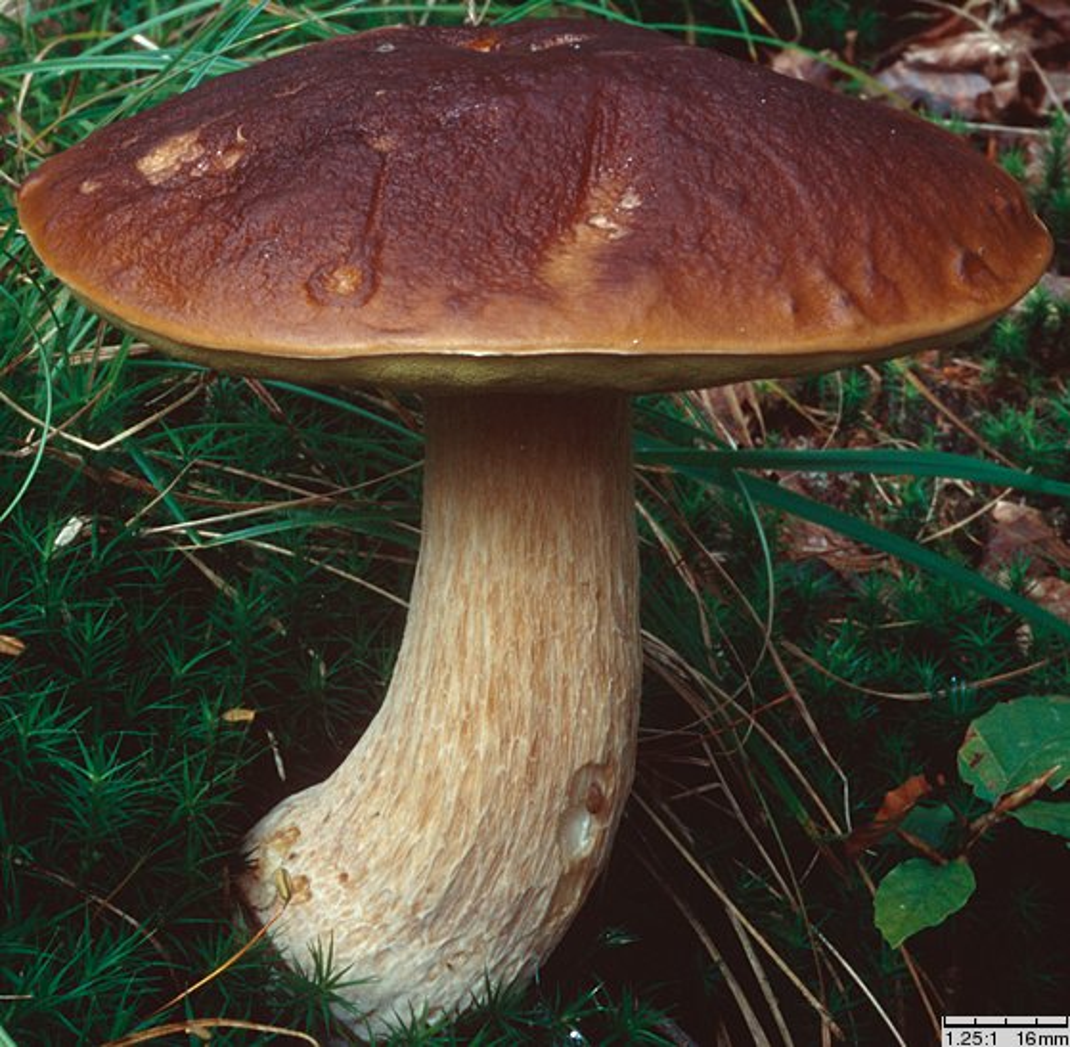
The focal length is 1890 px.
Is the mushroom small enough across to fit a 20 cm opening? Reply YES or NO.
YES.
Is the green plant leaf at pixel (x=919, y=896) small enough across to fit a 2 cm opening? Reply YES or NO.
YES.
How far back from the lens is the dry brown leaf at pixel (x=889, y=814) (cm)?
28.6 cm.
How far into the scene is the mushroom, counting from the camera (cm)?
22.6 cm.
